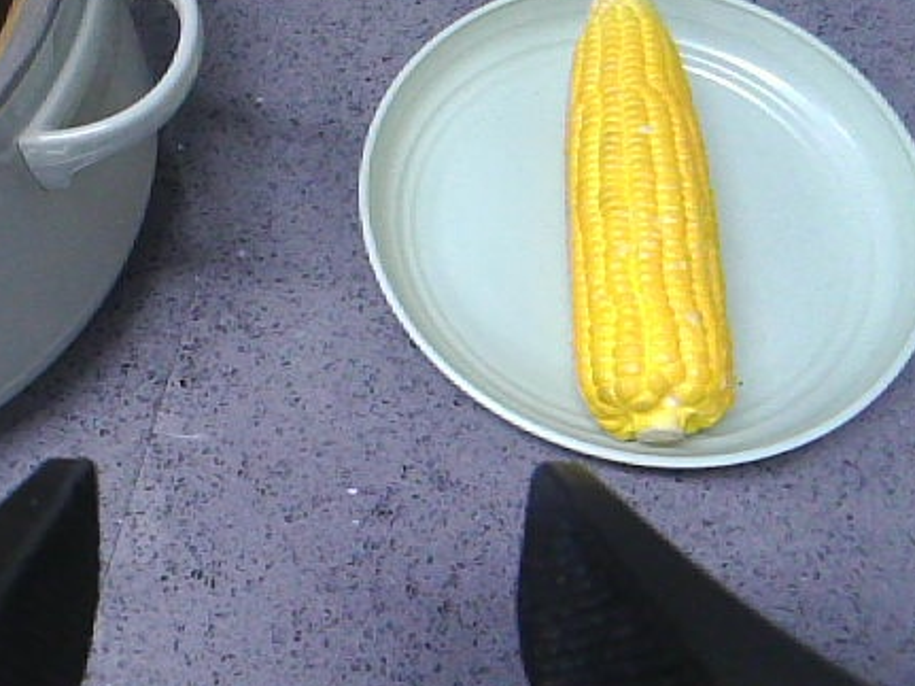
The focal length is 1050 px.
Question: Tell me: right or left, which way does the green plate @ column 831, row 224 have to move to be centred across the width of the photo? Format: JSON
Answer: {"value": "left"}

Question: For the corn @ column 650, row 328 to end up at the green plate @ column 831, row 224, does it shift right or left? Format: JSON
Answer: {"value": "right"}

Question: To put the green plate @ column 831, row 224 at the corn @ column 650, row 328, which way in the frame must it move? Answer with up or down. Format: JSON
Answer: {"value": "down"}

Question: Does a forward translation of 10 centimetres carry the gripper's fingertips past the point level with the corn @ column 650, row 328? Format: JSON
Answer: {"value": false}

